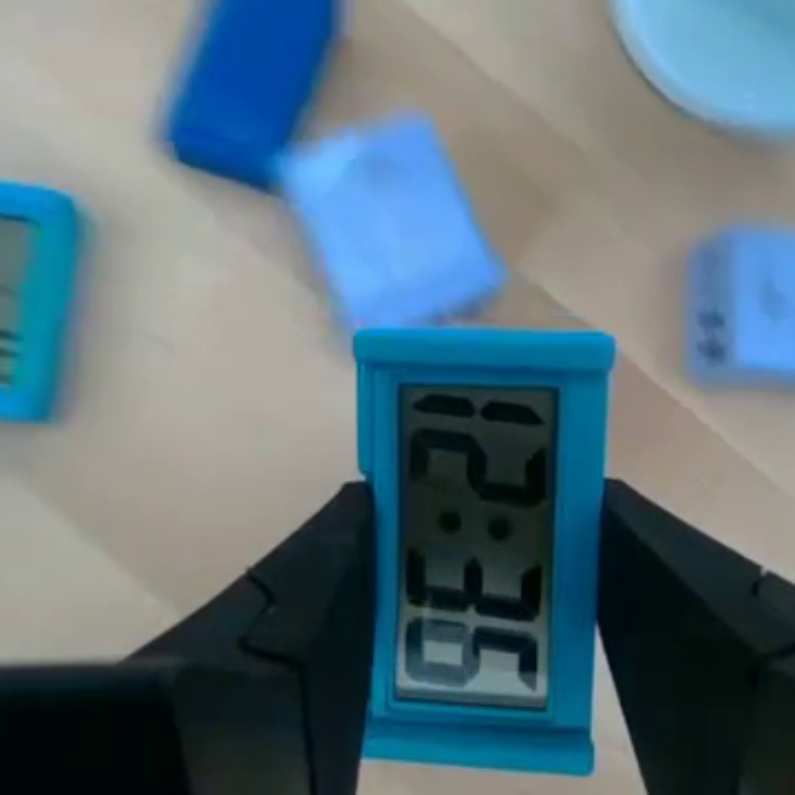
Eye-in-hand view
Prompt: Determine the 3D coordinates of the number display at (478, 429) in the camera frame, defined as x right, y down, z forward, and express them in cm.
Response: 0.8, 0.5, 9.8

